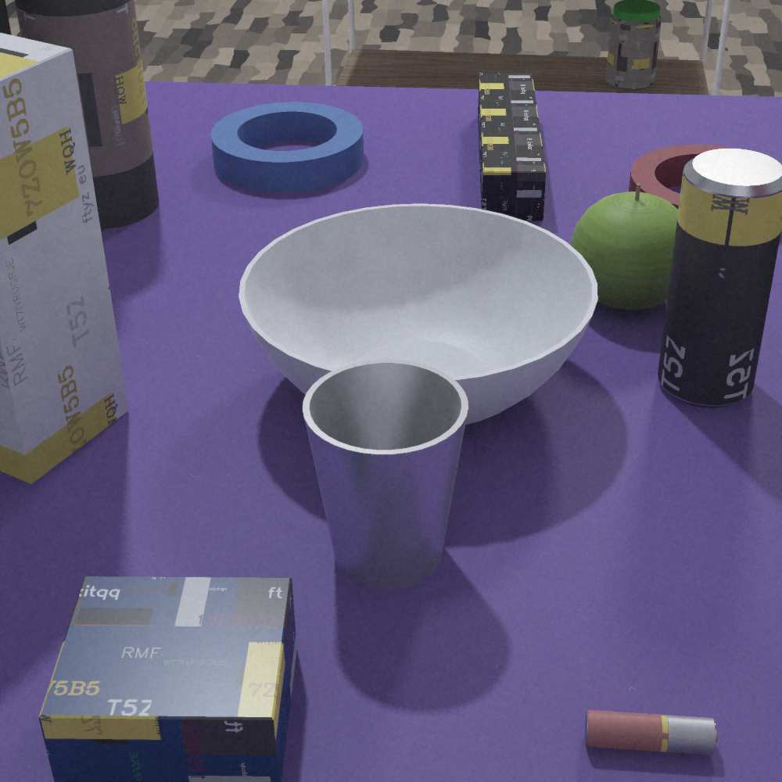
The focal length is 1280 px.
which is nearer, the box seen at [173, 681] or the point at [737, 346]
The box seen at [173, 681] sits closer.
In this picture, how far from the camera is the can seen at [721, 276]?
It's 25.8 in away.
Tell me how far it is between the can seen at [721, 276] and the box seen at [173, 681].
Roughly 13.7 in.
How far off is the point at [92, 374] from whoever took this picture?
26.5 in.
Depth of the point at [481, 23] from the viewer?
Around 148.0 in.
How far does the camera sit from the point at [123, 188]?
Looks like 34.8 in.
